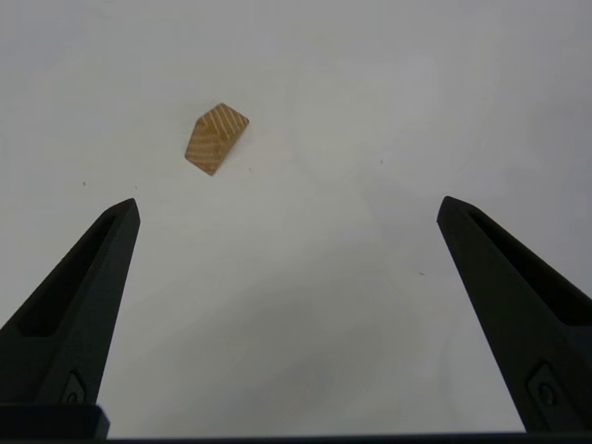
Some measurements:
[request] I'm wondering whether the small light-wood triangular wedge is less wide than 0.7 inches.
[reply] no
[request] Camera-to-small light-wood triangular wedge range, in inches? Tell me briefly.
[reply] Maybe 10.3 inches.
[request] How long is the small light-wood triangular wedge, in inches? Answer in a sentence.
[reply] I'd put the small light-wood triangular wedge at 1.9 inches.
